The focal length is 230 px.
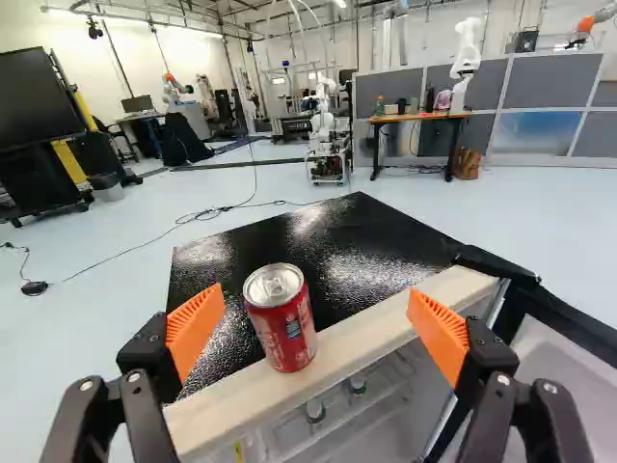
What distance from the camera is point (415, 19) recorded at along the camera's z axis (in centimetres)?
620.3

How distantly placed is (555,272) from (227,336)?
1906mm

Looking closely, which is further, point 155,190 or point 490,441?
point 155,190

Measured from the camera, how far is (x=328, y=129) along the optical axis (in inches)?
106.00

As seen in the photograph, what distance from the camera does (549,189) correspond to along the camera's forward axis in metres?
2.34

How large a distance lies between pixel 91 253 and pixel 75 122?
5.402ft

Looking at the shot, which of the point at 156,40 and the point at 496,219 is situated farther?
the point at 156,40

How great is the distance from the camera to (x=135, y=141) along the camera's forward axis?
590.1 cm

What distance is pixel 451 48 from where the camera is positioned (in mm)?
6205

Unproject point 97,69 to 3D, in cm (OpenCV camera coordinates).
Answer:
(-470.1, -364.5, 463.1)

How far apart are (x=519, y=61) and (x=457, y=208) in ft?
6.20

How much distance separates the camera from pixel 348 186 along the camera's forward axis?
2927 mm

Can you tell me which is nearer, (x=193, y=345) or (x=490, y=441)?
(x=490, y=441)

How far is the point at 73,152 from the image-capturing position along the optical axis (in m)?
3.41

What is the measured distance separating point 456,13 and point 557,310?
896.5 centimetres

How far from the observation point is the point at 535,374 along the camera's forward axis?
0.947 feet

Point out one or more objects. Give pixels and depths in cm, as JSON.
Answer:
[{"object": "fridge", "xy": [318, 227], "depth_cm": 50.0}]

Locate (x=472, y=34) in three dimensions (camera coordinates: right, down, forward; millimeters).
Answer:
(1402, -1913, 2056)
